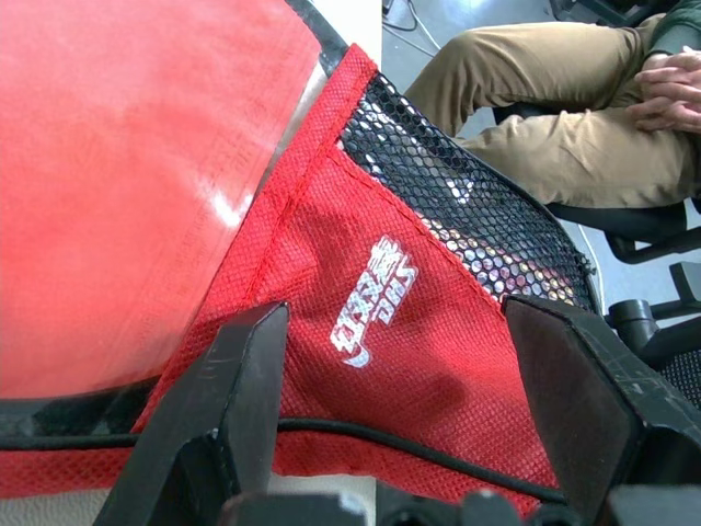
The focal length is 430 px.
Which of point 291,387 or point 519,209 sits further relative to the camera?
point 519,209

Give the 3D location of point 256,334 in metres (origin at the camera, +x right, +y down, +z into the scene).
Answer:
(-0.018, 0.013, 0.079)

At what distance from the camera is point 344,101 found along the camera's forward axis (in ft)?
0.433

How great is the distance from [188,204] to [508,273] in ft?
0.339

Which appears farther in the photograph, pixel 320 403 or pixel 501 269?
pixel 501 269

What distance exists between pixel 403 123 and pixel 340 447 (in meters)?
0.102

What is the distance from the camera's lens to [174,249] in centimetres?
9.8

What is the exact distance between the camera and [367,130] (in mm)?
134

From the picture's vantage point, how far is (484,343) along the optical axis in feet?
0.433

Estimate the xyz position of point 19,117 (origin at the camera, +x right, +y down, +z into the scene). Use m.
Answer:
(-0.070, -0.031, 0.087)

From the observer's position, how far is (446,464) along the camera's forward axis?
11.2 cm

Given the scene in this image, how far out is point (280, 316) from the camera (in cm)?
9.4

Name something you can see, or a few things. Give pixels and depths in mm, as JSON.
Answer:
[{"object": "red fabric", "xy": [372, 284], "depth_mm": 119}, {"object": "seated person", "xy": [549, 99], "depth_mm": 738}]

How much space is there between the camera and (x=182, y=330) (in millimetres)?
95

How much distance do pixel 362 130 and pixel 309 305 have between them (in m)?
0.059

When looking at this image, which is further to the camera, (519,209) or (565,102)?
(565,102)

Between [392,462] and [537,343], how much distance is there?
48 millimetres

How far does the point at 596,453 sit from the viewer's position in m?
0.069
